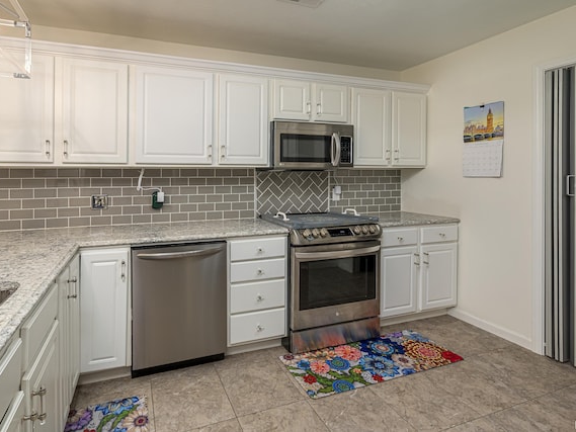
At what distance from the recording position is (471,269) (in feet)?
11.0

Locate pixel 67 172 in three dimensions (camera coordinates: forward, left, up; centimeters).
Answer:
(275, 163, 32)

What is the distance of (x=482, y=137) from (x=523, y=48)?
70 cm

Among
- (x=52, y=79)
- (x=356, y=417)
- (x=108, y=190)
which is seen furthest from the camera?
(x=108, y=190)

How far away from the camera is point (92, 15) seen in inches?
100

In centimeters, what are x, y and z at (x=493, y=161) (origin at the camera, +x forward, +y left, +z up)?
(305, -167, 44)

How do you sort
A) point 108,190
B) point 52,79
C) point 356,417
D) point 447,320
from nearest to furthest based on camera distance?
point 356,417 < point 52,79 < point 108,190 < point 447,320

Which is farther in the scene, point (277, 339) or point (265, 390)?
point (277, 339)

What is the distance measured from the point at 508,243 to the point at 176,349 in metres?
2.63

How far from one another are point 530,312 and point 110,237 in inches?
120

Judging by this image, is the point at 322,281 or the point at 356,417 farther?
the point at 322,281

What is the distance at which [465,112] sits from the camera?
10.8 feet

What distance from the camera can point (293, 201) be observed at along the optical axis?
11.4ft

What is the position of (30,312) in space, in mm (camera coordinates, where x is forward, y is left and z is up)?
(1154, 800, -299)

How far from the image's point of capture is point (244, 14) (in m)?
2.56

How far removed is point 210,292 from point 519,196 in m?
2.42

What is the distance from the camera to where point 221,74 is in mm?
2819

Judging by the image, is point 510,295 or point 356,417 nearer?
point 356,417

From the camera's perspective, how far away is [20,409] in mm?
1109

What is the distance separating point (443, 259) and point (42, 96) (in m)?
3.37

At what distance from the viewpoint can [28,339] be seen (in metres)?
1.19

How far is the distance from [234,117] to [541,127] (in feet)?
7.34

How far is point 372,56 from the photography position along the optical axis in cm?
347
